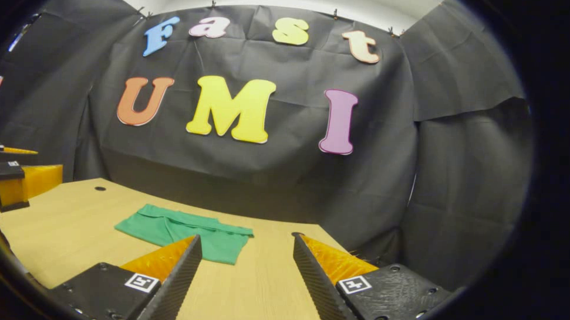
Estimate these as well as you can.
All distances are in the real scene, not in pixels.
How far is the spot at pixel (122, 211) from the spot at pixel (387, 255)? No need to be exact. Tell me briefly.
=> Estimated: 1149 millimeters.
How far is the spot at pixel (409, 171) from the spot at pixel (108, 201)? No need to be exact. Tell me briefly.
=> Estimated: 1285 millimeters.
How far is the spot at pixel (242, 50) from the spot at pixel (297, 215)? No need to be exact. Tell me briefly.
=> Estimated: 922 millimeters.
please estimate depth for the spot at pixel (393, 242)
No need to be exact. Answer in a sentence.
=> That's 721 millimeters.
Range to the spot at pixel (387, 255)? No need to be exact. Answer in a sentence.
=> It's 714 millimeters away.
Can you tell me which is farther away, the spot at pixel (122, 211) or the spot at pixel (297, 215)? Answer in a sentence.
=> The spot at pixel (297, 215) is further away.
Which is nearer to us in this shot, the spot at pixel (108, 201) or the spot at pixel (242, 50)? Tell me briefly.
=> Should be the spot at pixel (108, 201).
What's the camera depth reading for the spot at pixel (409, 171)? No need to be exact. Answer in a sentence.
=> The camera is 751 millimeters from the spot at pixel (409, 171).
